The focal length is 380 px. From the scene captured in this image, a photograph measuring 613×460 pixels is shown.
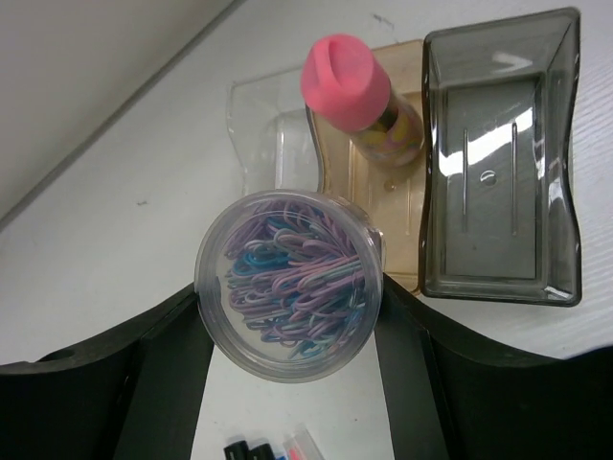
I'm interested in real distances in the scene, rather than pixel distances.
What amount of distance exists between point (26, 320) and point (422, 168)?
22.58 inches

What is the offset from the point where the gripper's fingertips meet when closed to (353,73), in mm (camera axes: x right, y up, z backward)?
(28, 98, -37)

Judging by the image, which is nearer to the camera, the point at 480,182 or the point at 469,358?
the point at 469,358

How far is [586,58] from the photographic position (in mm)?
249

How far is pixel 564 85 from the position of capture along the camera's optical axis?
0.211 meters

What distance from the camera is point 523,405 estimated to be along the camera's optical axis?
1.93 inches

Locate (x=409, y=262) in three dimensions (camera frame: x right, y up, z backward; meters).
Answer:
(0.077, -0.022, -0.289)

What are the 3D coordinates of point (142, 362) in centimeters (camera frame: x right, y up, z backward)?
(-3.5, -2.8, -8.0)

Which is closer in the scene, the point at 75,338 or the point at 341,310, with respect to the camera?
the point at 341,310

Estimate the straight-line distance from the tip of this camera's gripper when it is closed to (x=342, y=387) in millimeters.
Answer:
196

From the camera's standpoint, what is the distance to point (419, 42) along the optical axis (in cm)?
23.2

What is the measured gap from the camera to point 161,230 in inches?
16.55

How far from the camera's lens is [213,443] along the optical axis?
36.6 centimetres

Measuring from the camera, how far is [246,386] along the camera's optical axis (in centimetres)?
35.3

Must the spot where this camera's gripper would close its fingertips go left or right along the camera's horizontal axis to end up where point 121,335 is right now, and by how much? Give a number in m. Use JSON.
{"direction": "left", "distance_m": 0.038}

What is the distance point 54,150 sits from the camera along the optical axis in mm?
528

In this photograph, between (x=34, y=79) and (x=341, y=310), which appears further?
(x=34, y=79)

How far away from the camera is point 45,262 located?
1.706 ft

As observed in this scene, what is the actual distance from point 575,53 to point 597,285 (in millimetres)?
140

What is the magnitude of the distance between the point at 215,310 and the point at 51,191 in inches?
20.75

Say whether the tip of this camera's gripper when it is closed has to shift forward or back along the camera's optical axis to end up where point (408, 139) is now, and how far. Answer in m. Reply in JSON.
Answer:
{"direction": "forward", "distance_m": 0.104}

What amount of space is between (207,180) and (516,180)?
28.4 cm

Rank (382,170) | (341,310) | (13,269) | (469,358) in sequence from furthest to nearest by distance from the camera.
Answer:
(13,269) > (382,170) > (341,310) > (469,358)

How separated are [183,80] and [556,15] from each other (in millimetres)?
357

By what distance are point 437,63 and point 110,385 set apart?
25.9cm

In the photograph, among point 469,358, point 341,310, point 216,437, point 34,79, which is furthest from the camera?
point 34,79

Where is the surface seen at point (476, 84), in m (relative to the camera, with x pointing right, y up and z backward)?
(0.123, 0.108, -0.275)
